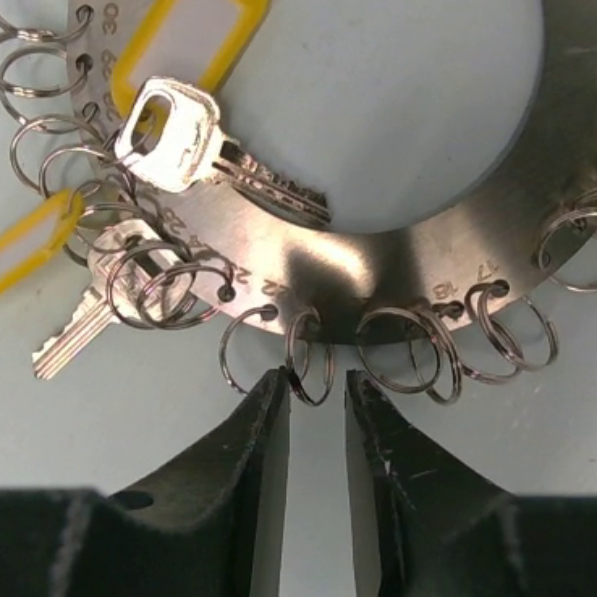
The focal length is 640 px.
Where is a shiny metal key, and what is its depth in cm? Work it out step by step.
Pixel: (193, 152)
Edge pixels: (130, 116), (327, 207)
Span in the image = sqrt((327 - 130)^2 + (207 - 116)^2) = 217 px
Physical span: about 5.1 cm
Distance = focal length * physical span / span in the image = 640 * 5.1 / 217 = 15.0 cm
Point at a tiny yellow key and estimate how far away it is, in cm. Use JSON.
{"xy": [34, 238], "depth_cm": 15.3}
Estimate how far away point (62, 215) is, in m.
0.149
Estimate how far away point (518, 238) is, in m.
0.149
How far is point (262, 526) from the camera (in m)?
0.092
